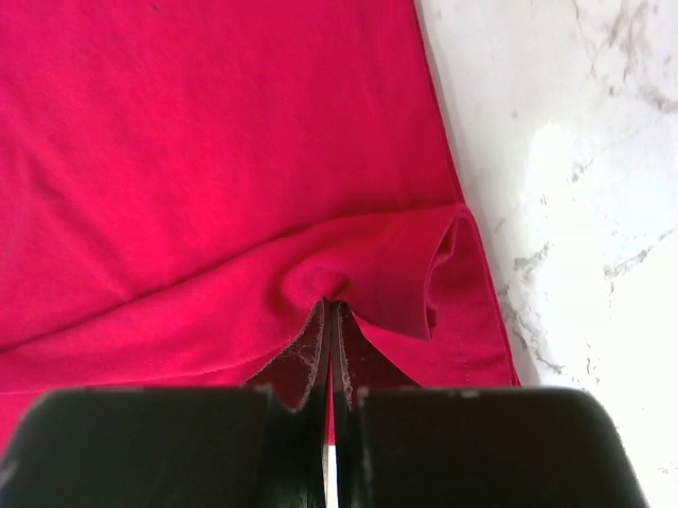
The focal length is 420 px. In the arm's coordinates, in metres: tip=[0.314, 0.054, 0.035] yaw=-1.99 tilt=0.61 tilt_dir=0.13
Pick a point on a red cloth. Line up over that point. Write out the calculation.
Red cloth: at (219, 164)
Spot straight below the gripper: (347, 292)
Offset right in the image: about -0.058 m
Offset up in the image: about 0.047 m
Image right, in the arm's axes = (cos(yaw), sin(yaw)) = (cos(-1.99), sin(-1.99)) = (-0.407, -0.913)
Image up, in the arm's axes = (-sin(yaw), cos(yaw)) = (0.913, -0.407)
Move = offset right * image right + offset up * image up = -0.058 * (-0.407, -0.913) + 0.047 * (0.913, -0.407) = (0.067, 0.034) m
Target = tip + move = (0.314, 0.054) + (0.067, 0.034) = (0.381, 0.088) m
Length of the move = sqrt(0.067^2 + 0.034^2) = 0.075 m
Lined up to begin with (within 0.02 m)? 0.075 >= 0.02, so no
